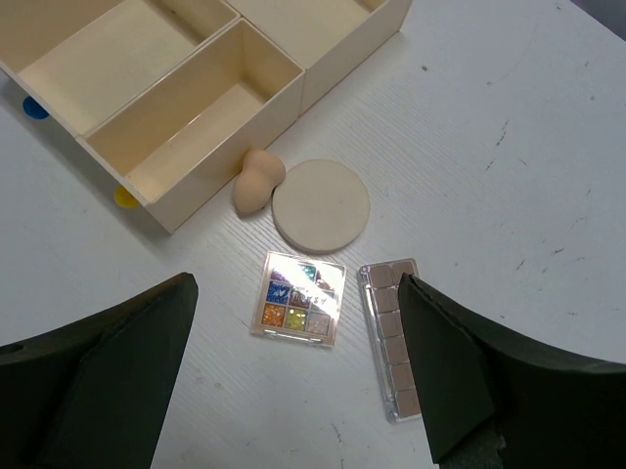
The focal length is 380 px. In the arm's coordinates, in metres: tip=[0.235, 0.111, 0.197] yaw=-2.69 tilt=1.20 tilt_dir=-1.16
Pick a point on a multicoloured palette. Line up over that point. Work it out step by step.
Multicoloured palette: pixel (298, 299)
Where the gripper would land: (281, 325)
Offset right in the image ~ 0.014 m
Offset up in the image ~ 0.022 m
Image right, in the arm's axes = (cos(yaw), sin(yaw)) = (cos(-2.69), sin(-2.69)) = (-0.900, -0.436)
Image up, in the arm's axes = (-sin(yaw), cos(yaw)) = (0.436, -0.900)
Move = offset right * image right + offset up * image up = 0.014 * (-0.900, -0.436) + 0.022 * (0.436, -0.900) = (-0.003, -0.026) m
Goal = tip + move = (0.235, 0.111) + (-0.003, -0.026) = (0.232, 0.085) m
Length of the move = sqrt((-0.003)**2 + (-0.026)**2) = 0.026 m
Lined up before the move (within 0.02 m)? 0.026 >= 0.02, so no
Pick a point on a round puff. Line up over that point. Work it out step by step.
Round puff: pixel (321, 204)
Where the gripper would land: (281, 325)
Offset right in the image ~ 0.032 m
Offset up in the image ~ 0.107 m
Image right, in the arm's axes = (cos(yaw), sin(yaw)) = (cos(-2.69), sin(-2.69)) = (-0.900, -0.436)
Image up, in the arm's axes = (-sin(yaw), cos(yaw)) = (0.436, -0.900)
Move = offset right * image right + offset up * image up = 0.032 * (-0.900, -0.436) + 0.107 * (0.436, -0.900) = (0.018, -0.110) m
Goal = tip + move = (0.235, 0.111) + (0.018, -0.110) = (0.253, 0.001) m
Length of the move = sqrt(0.018**2 + (-0.110)**2) = 0.111 m
Lined up before the move (within 0.02 m)? 0.111 >= 0.02, so no
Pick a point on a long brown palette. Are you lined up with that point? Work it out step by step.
Long brown palette: pixel (391, 338)
Where the gripper would land: (281, 325)
Offset right in the image ~ 0.093 m
Offset up in the image ~ -0.010 m
Image right, in the arm's axes = (cos(yaw), sin(yaw)) = (cos(-2.69), sin(-2.69)) = (-0.900, -0.436)
Image up, in the arm's axes = (-sin(yaw), cos(yaw)) = (0.436, -0.900)
Move = offset right * image right + offset up * image up = 0.093 * (-0.900, -0.436) + (-0.010) * (0.436, -0.900) = (-0.088, -0.032) m
Goal = tip + move = (0.235, 0.111) + (-0.088, -0.032) = (0.147, 0.079) m
Length of the move = sqrt((-0.088)**2 + (-0.032)**2) = 0.094 m
Lined up (within 0.02 m)? 0.094 >= 0.02, so no
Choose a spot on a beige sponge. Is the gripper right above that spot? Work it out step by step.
Beige sponge: pixel (257, 181)
Where the gripper would land: (281, 325)
Offset right in the image ~ -0.025 m
Offset up in the image ~ 0.116 m
Image right, in the arm's axes = (cos(yaw), sin(yaw)) = (cos(-2.69), sin(-2.69)) = (-0.900, -0.436)
Image up, in the arm's axes = (-sin(yaw), cos(yaw)) = (0.436, -0.900)
Move = offset right * image right + offset up * image up = -0.025 * (-0.900, -0.436) + 0.116 * (0.436, -0.900) = (0.073, -0.093) m
Goal = tip + move = (0.235, 0.111) + (0.073, -0.093) = (0.308, 0.018) m
Length of the move = sqrt(0.073**2 + (-0.093)**2) = 0.118 m
Lined up (within 0.02 m)? 0.118 >= 0.02, so no
